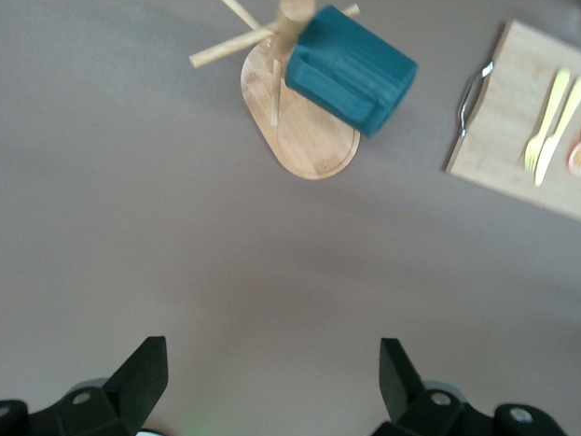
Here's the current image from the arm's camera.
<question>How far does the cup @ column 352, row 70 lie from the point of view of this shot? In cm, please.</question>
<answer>29.4 centimetres</answer>
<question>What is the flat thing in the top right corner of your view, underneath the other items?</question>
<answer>A wooden board with a metal handle</answer>
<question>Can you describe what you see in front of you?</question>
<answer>I'm looking down at a plain grey surface, with a wooden stand holding a teal mug near the top and a wooden board with a metal handle at the right. Pale yellow cutlery lies on the board, along with part of another item at the image edge. My two dark gripper fingers show at the bottom.</answer>
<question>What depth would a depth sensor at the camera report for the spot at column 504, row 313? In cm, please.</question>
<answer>68.6 centimetres</answer>
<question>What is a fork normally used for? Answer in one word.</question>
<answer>Eating</answer>
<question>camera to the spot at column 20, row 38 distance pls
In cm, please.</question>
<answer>48.4 centimetres</answer>
